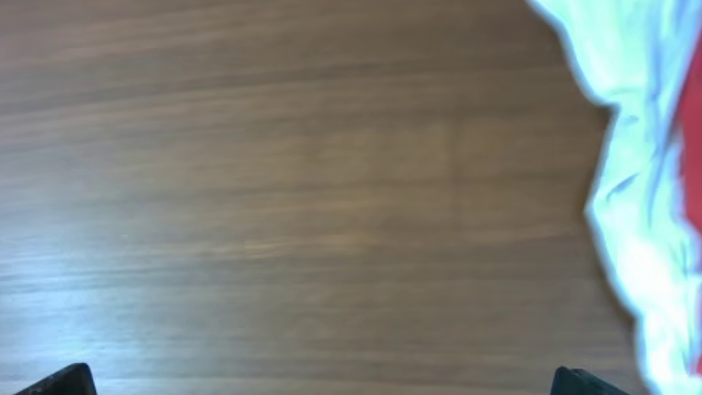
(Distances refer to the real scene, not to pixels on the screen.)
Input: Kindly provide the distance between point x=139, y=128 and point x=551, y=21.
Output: ~35.4 cm
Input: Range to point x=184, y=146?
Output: ~38.2 cm
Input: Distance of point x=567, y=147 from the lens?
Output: ~35.3 cm
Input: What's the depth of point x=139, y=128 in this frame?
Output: ~39.3 cm
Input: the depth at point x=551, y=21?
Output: ~39.9 cm
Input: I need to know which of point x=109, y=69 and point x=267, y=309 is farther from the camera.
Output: point x=109, y=69
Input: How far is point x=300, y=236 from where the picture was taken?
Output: ~34.3 cm
